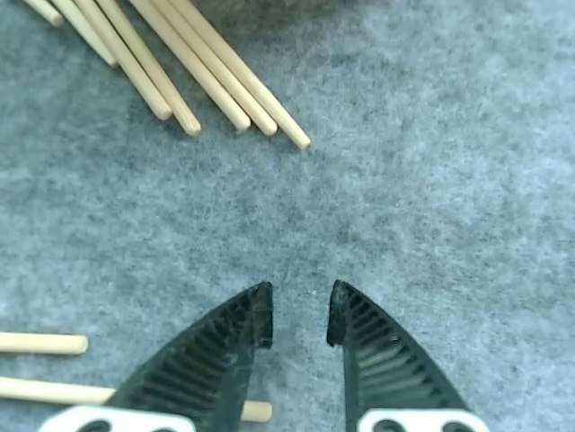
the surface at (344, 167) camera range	144 millimeters.
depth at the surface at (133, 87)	145 millimeters.
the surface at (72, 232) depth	137 millimeters.
